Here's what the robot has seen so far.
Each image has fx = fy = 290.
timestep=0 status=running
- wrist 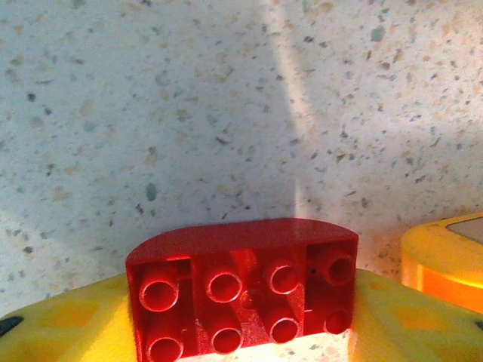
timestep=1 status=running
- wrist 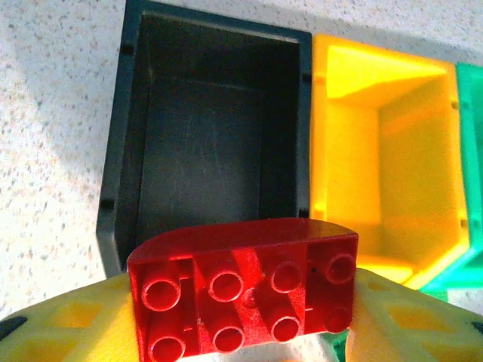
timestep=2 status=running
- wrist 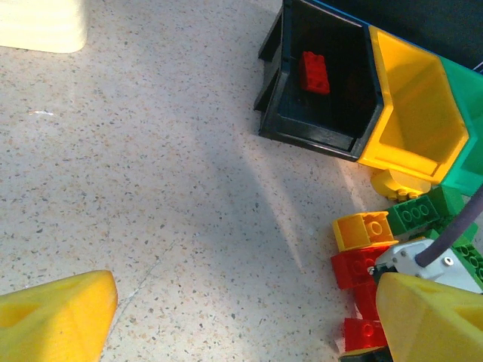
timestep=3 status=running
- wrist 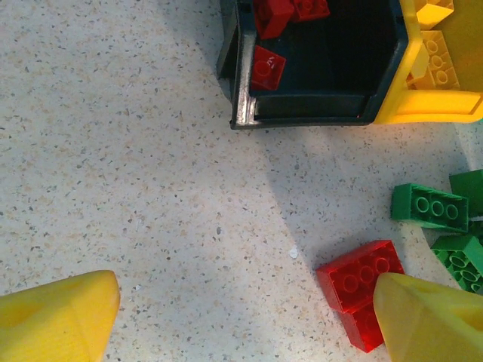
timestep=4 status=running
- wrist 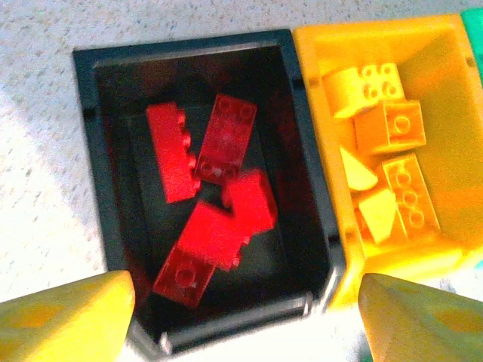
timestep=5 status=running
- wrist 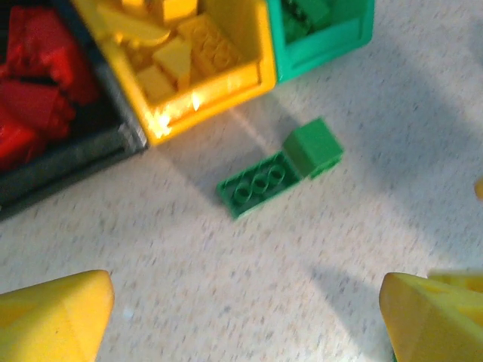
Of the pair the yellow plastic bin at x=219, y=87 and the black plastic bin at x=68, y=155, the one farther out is the yellow plastic bin.
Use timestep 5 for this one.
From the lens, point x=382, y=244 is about 10.4 inches away.
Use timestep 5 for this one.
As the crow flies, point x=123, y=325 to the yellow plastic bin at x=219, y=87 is 7.6 inches.
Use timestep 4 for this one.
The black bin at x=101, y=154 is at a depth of 5.7 inches.
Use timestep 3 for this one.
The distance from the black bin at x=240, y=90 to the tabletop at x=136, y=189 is 4.0 inches.
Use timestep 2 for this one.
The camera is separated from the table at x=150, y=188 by 10.5 inches.
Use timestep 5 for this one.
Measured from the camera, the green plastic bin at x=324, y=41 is 10.5 inches away.
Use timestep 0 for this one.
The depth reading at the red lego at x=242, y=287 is 2.9 inches.
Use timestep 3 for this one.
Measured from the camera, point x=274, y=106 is 8.3 inches away.
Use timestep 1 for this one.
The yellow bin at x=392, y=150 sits 10.6 inches from the camera.
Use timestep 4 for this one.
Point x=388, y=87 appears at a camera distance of 8.4 inches.
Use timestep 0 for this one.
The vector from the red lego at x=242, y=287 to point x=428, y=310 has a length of 1.7 inches.
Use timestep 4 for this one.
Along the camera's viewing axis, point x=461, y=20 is 7.5 inches out.
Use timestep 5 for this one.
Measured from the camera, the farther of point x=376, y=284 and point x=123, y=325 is point x=376, y=284.
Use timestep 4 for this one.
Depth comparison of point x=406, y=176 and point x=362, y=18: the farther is point x=362, y=18.
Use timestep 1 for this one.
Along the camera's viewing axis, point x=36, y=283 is 8.3 inches out.
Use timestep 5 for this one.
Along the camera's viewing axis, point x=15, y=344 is 2.2 inches out.
